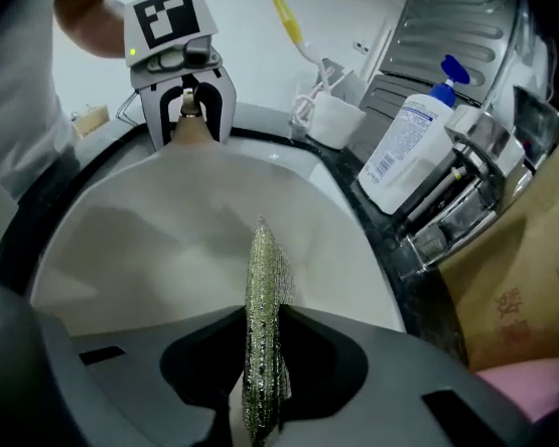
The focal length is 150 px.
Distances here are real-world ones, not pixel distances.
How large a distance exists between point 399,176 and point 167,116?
276 millimetres

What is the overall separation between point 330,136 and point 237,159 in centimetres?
19.4

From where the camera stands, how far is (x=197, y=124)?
6.52 inches

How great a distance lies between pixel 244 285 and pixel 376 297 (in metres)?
0.144

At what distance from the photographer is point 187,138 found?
0.155 meters

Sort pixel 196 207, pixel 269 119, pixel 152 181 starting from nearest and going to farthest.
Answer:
pixel 152 181
pixel 196 207
pixel 269 119

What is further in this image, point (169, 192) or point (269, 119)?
point (269, 119)

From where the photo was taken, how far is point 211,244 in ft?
0.621

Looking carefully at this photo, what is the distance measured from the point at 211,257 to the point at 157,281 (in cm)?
7.1

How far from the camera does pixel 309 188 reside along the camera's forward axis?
0.182 metres

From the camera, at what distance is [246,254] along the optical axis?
0.199m

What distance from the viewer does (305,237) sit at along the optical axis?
0.196m

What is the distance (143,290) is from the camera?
12.4 cm

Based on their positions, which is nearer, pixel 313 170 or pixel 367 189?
pixel 367 189

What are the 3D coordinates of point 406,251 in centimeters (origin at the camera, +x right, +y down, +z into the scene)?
(14.1, 3.0, 14.1)

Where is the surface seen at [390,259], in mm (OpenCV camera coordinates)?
(106, 33, 126)

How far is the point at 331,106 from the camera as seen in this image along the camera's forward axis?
0.729 ft
